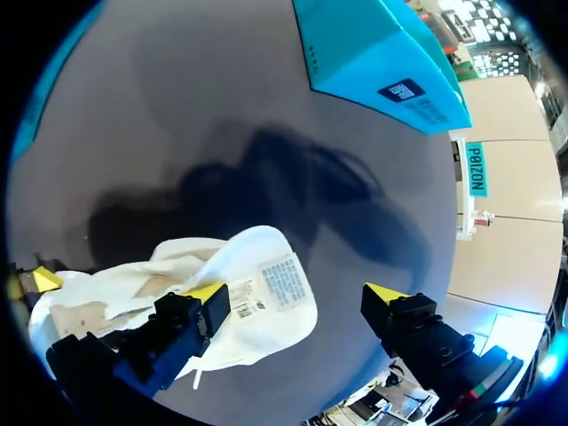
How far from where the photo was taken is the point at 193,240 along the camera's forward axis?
0.434 ft

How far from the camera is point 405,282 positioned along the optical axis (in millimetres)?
327

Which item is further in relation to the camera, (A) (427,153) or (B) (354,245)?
(A) (427,153)

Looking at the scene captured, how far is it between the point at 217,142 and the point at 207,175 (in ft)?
0.107

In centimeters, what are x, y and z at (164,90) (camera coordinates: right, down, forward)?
(-13.1, -12.6, 11.7)

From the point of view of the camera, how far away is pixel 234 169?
0.163 meters

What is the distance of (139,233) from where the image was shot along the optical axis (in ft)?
0.404

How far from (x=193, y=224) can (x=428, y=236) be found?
1.530 feet

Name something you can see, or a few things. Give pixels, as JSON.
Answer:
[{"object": "tongue", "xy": [266, 284]}]

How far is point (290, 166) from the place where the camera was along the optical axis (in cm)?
18.9

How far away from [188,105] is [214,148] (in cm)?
5.6

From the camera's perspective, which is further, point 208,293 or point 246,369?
point 246,369

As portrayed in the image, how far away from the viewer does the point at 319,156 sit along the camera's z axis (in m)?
0.205

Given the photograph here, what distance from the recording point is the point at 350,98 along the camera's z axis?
0.709 feet

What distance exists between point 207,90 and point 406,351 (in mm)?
242

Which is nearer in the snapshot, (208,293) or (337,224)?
(208,293)

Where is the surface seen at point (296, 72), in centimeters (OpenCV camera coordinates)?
(0.0, -18.3, 18.2)

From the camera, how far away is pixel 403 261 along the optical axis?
313 millimetres
